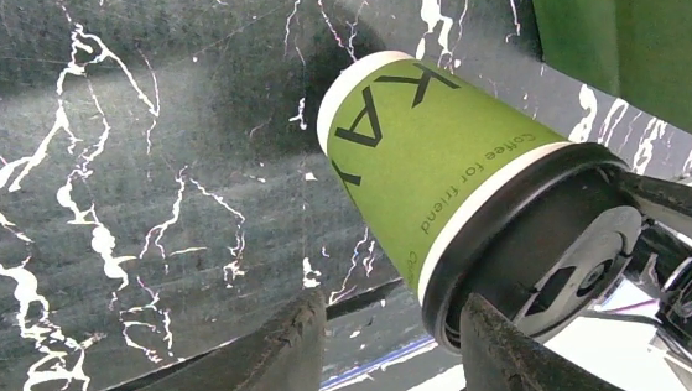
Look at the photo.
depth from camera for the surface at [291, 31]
roughly 9.1 inches
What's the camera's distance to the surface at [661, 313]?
roughly 18.0 inches
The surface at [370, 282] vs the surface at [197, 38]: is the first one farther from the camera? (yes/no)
yes
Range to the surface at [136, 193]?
roughly 9.2 inches
